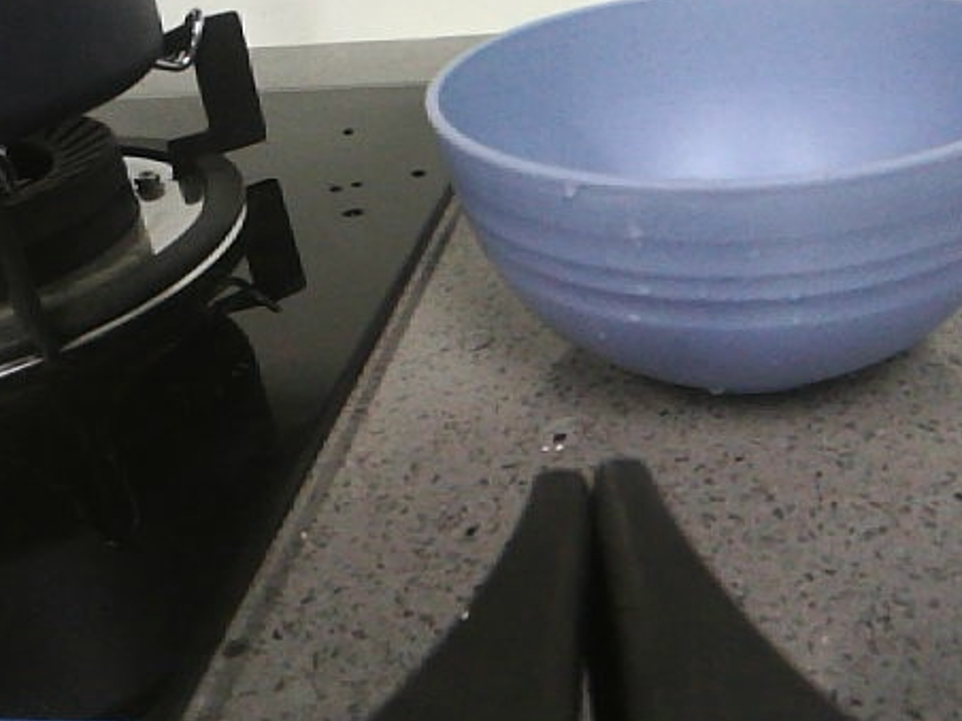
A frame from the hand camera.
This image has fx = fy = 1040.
<question>In the camera's picture, would you move the gripper up or down to point at the light blue bowl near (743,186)?
1) up 2) down</question>
<answer>1)</answer>
<question>Along the approach direction, how far is the light blue bowl past the fingertips?
1) 47 mm 2) 146 mm 3) 27 mm 4) 83 mm</question>
<answer>4)</answer>
<question>Shift needed to aim at the pot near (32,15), excluding any forward motion?
1) right by 144 mm / up by 34 mm 2) left by 144 mm / down by 34 mm 3) left by 144 mm / up by 34 mm 4) right by 144 mm / down by 34 mm</question>
<answer>3)</answer>
<question>How far ahead of the fingertips, in the direction they point, is the pot?
1) 179 mm 2) 117 mm</question>
<answer>1)</answer>
<question>does the gripper need to shift left to line up with the light blue bowl
1) Yes 2) No</question>
<answer>2)</answer>
